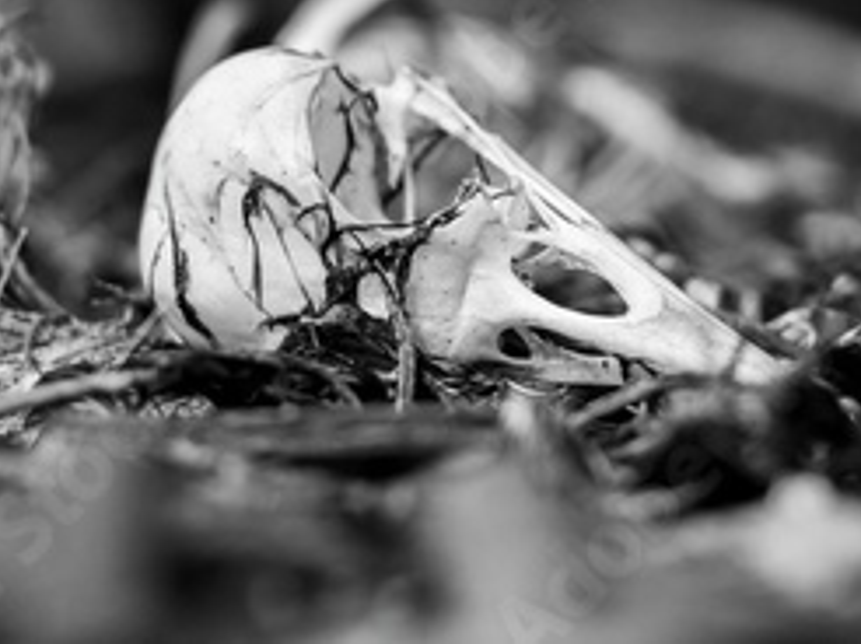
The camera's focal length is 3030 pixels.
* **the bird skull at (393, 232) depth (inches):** 6
